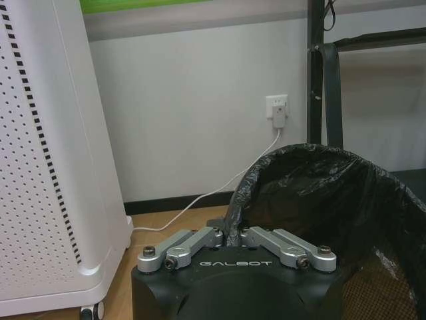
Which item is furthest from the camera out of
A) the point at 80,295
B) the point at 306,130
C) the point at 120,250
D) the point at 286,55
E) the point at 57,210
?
the point at 306,130

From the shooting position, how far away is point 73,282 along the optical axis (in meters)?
0.573

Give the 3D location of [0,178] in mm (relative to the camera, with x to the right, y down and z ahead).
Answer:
(-405, 27, 493)

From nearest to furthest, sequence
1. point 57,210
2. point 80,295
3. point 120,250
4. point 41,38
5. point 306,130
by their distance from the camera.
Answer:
point 41,38, point 57,210, point 80,295, point 120,250, point 306,130

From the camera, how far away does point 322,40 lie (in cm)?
82.6

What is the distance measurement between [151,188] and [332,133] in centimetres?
72.2

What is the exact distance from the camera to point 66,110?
523mm

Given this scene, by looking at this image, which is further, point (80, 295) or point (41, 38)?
point (80, 295)

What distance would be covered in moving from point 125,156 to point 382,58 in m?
1.061

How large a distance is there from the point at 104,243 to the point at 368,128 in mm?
1049

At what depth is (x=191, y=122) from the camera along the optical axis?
102.1 cm

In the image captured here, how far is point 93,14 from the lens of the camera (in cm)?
88.9

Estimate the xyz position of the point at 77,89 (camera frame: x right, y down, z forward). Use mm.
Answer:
(-308, -171, 587)

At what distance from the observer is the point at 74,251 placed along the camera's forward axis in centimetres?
55.9

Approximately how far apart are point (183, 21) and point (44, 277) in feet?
2.824

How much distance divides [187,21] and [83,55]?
419 mm

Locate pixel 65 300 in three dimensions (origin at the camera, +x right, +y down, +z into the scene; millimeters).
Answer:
(-335, 304, 585)

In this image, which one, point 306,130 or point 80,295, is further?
point 306,130

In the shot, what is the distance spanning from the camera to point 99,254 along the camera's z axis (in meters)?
0.608

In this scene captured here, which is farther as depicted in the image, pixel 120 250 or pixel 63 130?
pixel 120 250

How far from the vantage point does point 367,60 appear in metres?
0.977

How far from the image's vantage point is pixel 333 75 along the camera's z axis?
74.4cm

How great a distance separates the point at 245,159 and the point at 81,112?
65.4 cm
